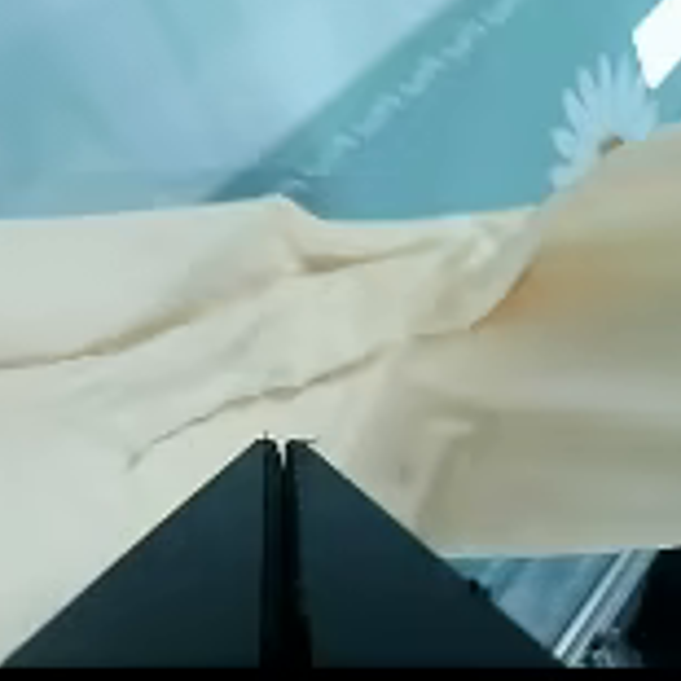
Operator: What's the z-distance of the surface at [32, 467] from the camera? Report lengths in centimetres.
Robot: Roughly 32.4cm from the viewpoint.
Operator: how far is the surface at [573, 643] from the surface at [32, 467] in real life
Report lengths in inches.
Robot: Looks like 14.5in.
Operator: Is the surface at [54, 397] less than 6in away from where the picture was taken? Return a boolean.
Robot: False
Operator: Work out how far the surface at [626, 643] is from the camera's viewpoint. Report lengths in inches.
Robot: It's roughly 24.7in from the lens.
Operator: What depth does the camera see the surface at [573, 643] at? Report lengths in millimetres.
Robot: Approximately 588mm.
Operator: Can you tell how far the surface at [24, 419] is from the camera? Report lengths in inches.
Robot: 12.6in.
